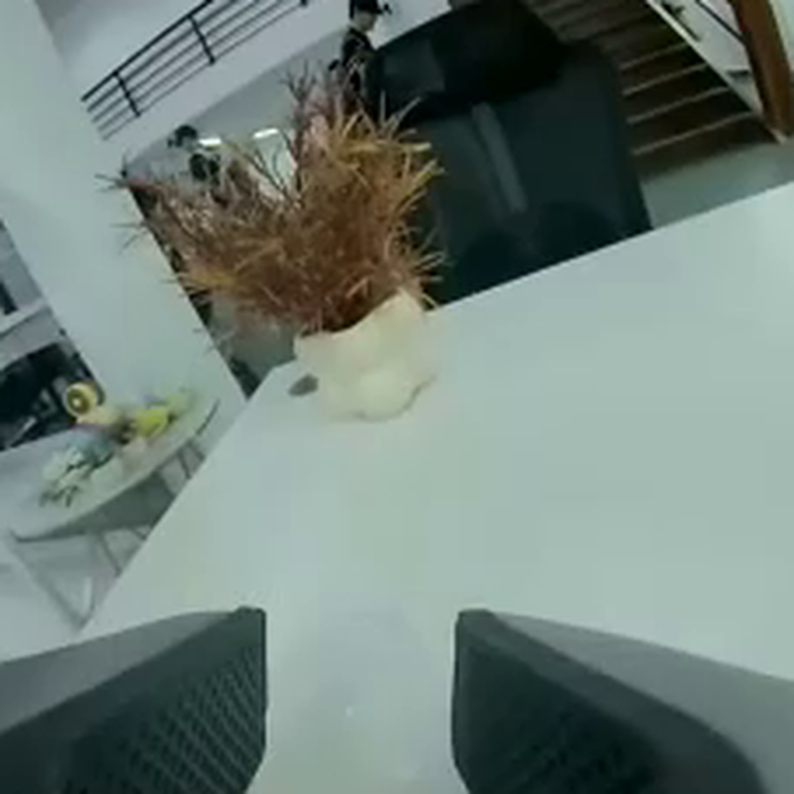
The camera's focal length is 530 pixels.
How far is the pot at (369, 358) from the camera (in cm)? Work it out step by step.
Actual span ≈ 10.4 cm
Edges: (317, 390), (432, 338)
Span in the image = √((432 − 317)² + (390 − 338)²) = 126 px
Depth = focal length × actual span / span in the image = 530 × 10.4 / 126 = 43.7 cm
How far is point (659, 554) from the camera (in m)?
0.207
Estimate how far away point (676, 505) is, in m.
0.225
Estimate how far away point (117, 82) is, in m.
6.085
